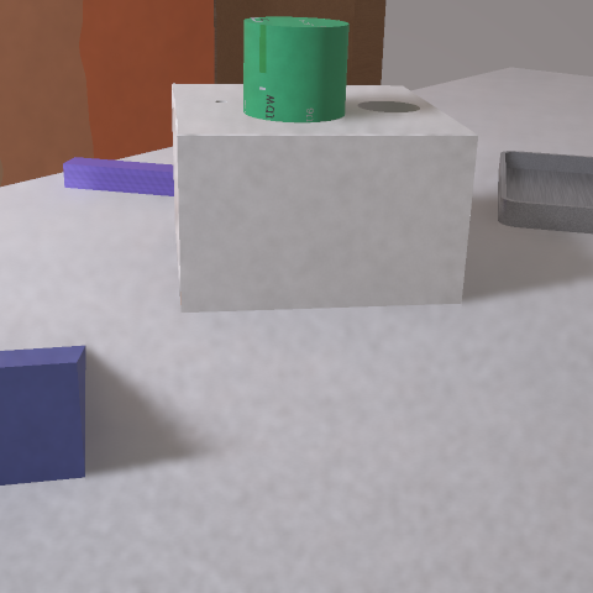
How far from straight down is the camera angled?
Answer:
68°
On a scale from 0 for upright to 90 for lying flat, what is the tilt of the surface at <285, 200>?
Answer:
0°
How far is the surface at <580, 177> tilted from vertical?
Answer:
88°
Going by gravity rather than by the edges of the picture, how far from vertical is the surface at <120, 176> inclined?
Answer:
0°
